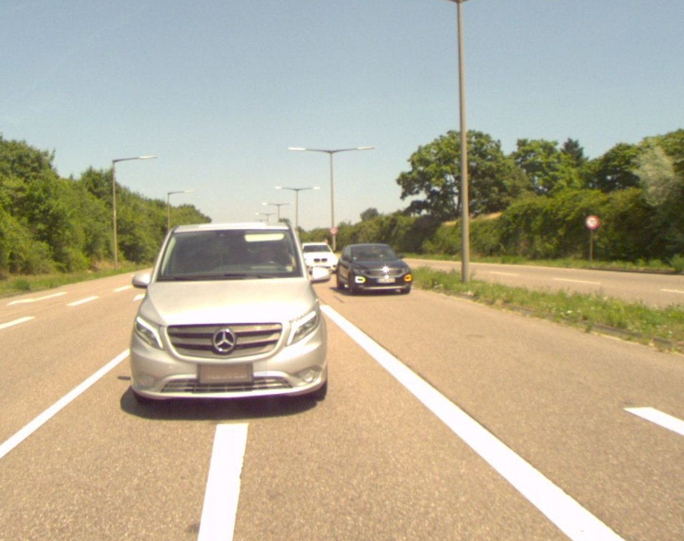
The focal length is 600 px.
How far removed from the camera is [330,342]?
1021 centimetres

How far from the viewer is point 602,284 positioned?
2148 centimetres

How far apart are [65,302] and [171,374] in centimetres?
1595

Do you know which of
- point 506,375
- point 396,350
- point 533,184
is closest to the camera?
point 506,375

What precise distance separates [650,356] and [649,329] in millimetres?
955

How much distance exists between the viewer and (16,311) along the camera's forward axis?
1653 cm

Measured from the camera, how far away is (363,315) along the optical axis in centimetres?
1401

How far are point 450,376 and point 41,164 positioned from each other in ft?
125

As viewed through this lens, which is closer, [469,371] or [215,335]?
[215,335]

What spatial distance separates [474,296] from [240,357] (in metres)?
11.6

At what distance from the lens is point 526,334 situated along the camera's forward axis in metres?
10.9

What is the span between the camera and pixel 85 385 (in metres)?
7.20

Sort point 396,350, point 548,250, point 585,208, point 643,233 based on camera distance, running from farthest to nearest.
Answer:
point 548,250, point 585,208, point 643,233, point 396,350

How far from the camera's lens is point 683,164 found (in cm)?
2682

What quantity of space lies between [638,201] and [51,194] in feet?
108

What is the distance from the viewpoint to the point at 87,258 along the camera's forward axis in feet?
129

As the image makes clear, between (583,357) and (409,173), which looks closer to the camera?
(583,357)

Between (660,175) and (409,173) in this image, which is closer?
(660,175)

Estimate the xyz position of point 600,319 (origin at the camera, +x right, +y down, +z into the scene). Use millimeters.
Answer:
(4391, 844, 11186)

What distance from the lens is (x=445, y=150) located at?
6225cm

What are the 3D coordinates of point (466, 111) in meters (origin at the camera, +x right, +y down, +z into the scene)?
(3.50, -4.72, 18.15)

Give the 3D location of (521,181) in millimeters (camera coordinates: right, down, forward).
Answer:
(20941, -10842, 75578)

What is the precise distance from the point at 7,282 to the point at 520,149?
232 ft
